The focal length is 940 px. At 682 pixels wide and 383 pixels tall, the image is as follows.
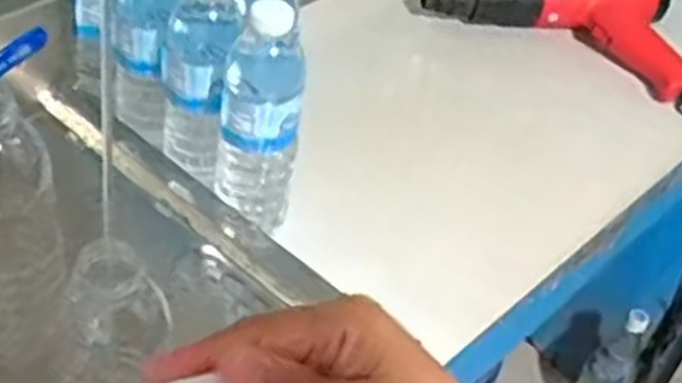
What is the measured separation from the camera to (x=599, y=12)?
1.031 metres

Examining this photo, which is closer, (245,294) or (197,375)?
(197,375)

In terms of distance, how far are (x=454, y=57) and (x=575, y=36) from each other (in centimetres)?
12.9

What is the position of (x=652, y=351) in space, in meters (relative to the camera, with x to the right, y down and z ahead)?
(0.510, 0.263, 1.580)

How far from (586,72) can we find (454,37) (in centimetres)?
14.5

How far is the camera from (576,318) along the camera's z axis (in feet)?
5.567

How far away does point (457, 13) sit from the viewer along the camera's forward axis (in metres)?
1.038

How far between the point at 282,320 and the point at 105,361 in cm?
13.0

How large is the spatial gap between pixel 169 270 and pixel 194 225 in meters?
0.058

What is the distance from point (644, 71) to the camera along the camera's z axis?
1012mm

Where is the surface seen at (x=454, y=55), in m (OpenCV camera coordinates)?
(0.126, -0.152, 1.059)

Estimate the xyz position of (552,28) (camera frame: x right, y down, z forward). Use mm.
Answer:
(227, -176, 1034)

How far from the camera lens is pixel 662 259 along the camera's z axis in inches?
58.33

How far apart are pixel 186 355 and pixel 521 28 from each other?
2.597 ft

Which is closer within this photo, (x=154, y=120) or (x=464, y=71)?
(x=154, y=120)

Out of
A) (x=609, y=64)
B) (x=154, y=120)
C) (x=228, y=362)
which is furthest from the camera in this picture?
(x=609, y=64)

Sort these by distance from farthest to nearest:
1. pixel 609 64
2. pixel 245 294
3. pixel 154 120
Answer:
pixel 609 64 → pixel 154 120 → pixel 245 294

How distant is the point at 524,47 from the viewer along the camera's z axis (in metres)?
1.042

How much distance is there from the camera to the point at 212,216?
0.726 metres

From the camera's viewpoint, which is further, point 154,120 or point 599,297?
point 599,297

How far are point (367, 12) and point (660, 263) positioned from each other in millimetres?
705

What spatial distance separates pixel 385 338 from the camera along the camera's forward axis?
337mm

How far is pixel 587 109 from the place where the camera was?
103.1cm
